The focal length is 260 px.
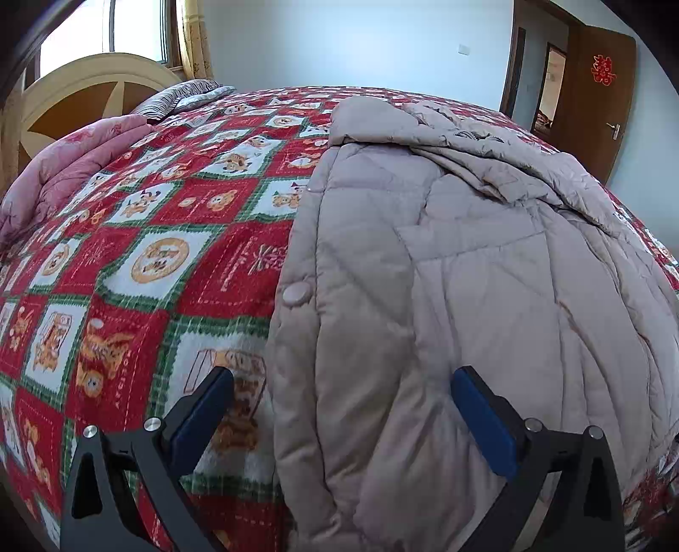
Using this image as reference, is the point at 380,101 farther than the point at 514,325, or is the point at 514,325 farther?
the point at 380,101

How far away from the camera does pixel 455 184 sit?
7.76 inches

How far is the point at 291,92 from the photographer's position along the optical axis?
82.7 centimetres

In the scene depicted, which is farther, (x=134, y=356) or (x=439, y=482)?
(x=134, y=356)

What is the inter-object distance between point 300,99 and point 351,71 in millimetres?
1561

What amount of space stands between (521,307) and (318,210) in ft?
0.422

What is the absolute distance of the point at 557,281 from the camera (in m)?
0.117

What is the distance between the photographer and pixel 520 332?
10.1 centimetres

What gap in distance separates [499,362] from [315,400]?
78 mm

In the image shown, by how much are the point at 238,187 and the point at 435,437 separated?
0.278 m

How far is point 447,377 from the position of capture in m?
0.098

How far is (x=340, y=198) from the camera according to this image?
16.4 centimetres

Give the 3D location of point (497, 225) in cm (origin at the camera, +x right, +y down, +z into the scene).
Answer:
(11.2, -4.9, 16.0)

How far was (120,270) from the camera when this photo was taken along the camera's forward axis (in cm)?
15.6

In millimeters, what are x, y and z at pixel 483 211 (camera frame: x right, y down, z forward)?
(109, -62, 172)

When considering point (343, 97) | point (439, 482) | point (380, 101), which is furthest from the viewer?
point (343, 97)

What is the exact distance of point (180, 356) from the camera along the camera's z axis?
4.85 inches
